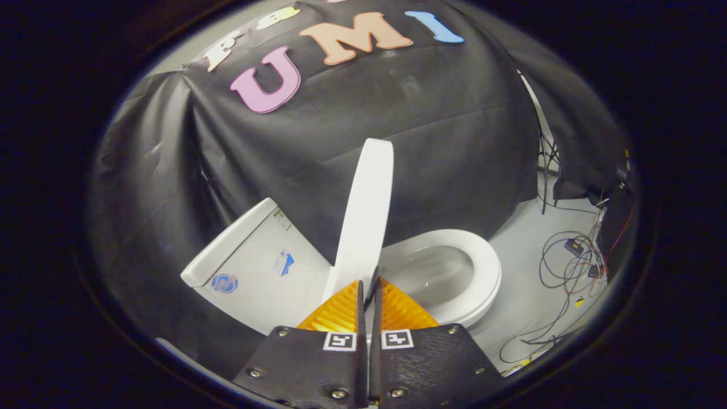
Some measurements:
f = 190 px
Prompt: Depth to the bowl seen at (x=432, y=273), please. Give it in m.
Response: ~0.494 m

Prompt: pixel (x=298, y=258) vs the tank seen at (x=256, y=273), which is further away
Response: pixel (x=298, y=258)

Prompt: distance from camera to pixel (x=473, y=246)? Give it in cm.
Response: ~38.8 cm

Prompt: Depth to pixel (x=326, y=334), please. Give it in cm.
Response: ~6.5 cm

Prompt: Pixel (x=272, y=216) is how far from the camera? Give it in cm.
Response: ~44.0 cm

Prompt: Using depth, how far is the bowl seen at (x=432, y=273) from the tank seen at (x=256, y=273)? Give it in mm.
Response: ~456 mm

